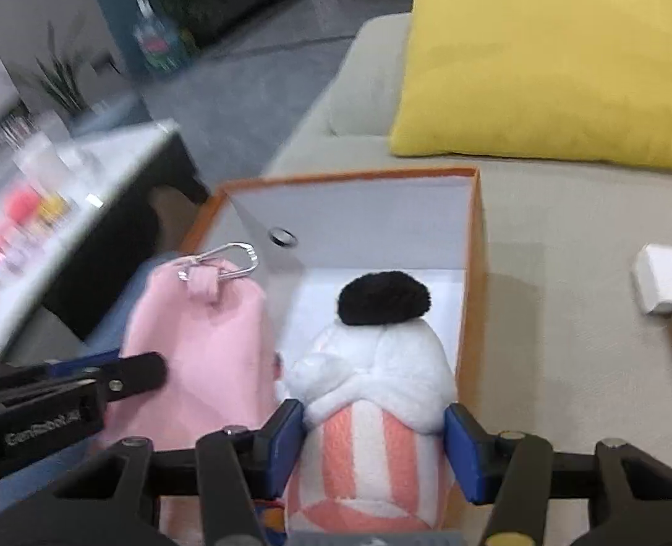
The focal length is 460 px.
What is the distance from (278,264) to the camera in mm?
431

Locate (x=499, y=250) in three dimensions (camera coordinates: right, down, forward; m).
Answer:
(0.154, -0.023, 0.414)

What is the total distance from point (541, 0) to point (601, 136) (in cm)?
19.7

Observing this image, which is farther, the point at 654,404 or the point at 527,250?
the point at 527,250

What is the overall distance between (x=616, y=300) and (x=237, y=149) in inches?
61.08

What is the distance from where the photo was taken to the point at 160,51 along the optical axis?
8.056ft

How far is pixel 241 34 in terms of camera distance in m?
2.897

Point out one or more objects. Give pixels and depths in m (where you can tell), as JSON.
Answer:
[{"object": "yellow cushion", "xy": [563, 54], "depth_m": 0.430}, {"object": "pink pouch", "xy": [198, 344]}, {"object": "orange-rimmed white box", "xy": [476, 270]}, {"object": "white plush toy", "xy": [384, 375]}]

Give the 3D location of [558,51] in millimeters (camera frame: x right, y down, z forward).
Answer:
(244, -260, 433)

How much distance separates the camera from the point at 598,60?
41.2cm

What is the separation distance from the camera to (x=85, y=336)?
2.407 ft

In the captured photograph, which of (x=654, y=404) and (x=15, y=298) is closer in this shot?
(x=654, y=404)

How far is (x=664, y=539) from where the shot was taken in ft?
0.147

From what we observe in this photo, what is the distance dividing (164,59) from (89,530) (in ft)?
9.851

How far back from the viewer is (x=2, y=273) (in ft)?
2.205

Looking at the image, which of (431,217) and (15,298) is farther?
(15,298)

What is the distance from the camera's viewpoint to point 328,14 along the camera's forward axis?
276.9 centimetres

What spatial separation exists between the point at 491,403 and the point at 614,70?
1.272 ft
